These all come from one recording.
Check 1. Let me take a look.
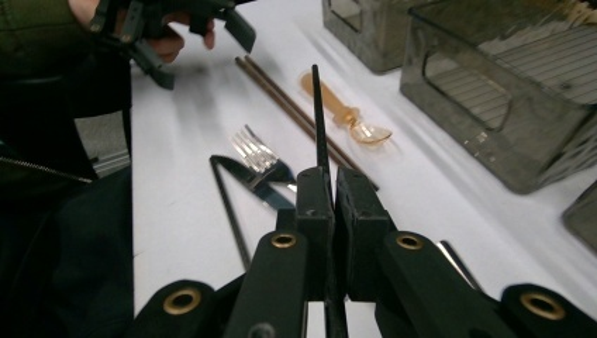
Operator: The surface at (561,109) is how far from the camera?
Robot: It's 6.4 inches away.
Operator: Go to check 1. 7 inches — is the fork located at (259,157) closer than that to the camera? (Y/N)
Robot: N
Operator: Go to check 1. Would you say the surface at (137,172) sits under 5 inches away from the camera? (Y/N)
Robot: N
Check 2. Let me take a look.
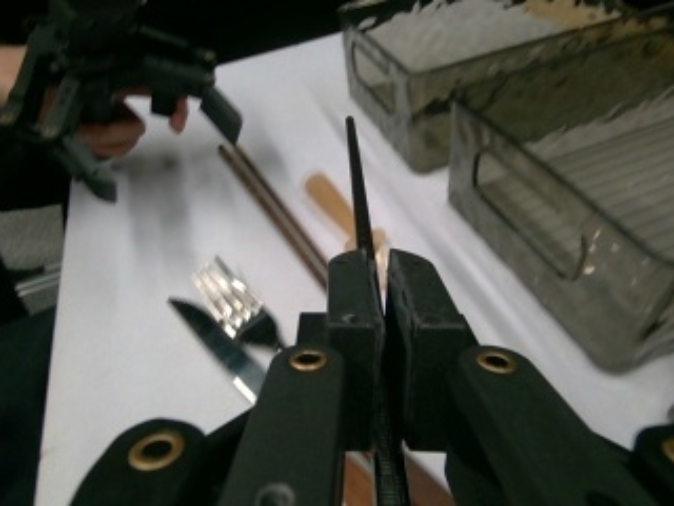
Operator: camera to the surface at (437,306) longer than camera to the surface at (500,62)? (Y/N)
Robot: N
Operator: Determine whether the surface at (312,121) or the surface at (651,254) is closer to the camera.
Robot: The surface at (651,254), I think.
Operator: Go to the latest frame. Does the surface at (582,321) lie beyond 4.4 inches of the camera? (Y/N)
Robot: Y
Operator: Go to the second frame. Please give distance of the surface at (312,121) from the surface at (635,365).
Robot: I get 12.1 inches.
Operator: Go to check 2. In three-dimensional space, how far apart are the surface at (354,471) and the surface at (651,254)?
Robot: About 5.4 inches apart.
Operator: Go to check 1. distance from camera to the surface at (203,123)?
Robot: Roughly 12.1 inches from the viewpoint.
